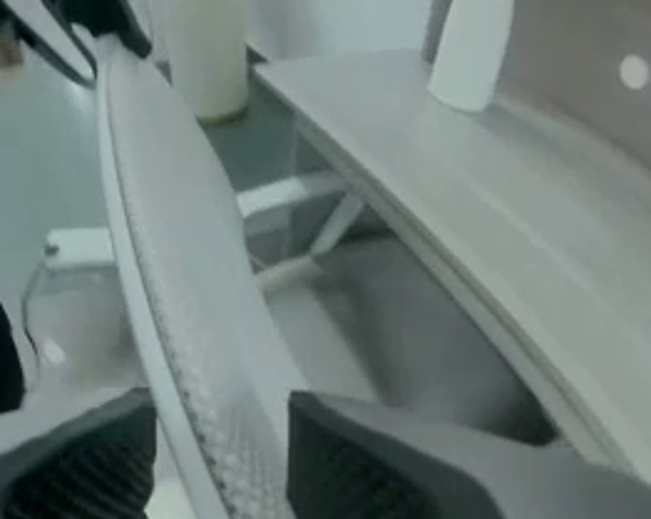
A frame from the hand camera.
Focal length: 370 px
Q1. depth of pixel 391,420
a) 0.05m b) 0.03m c) 0.18m d) 0.09m
A1. d

Q2. Can you estimate how far pixel 249,140 is from pixel 65,117?
a) 0.40m b) 0.82m
A2. b

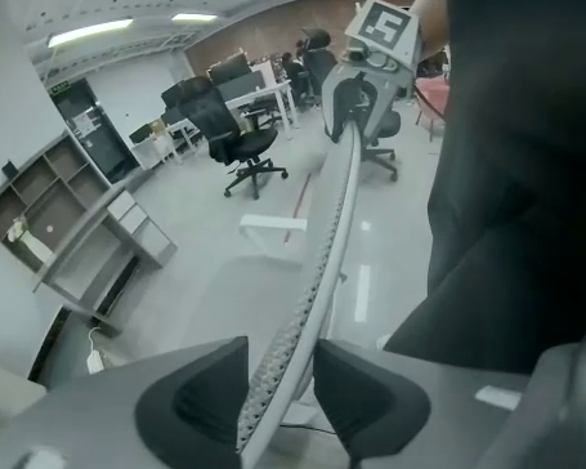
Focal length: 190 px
Q3. depth of pixel 359,123
a) 0.40m b) 0.25m c) 0.64m
A3. b

Q4. Can you estimate how far pixel 116,239 is from pixel 305,144?
a) 1.49m b) 2.39m
A4. b

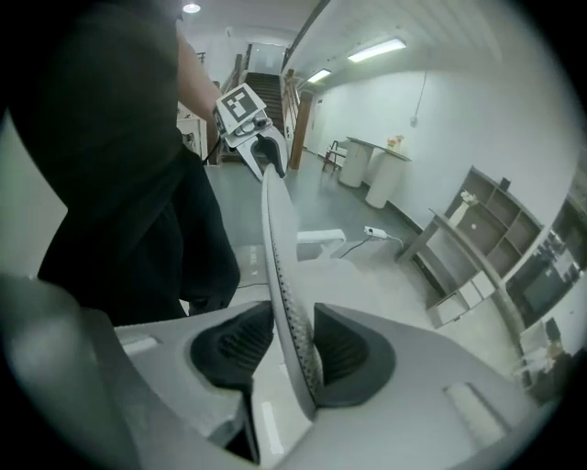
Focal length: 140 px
Q5. depth of pixel 398,164
a) 0.66m b) 2.78m c) 1.35m d) 5.73m
A5. c

Q6. Can you estimate how far pixel 243,255 is from pixel 386,207?
a) 4.55m b) 2.08m c) 0.43m d) 0.95m
A6. b

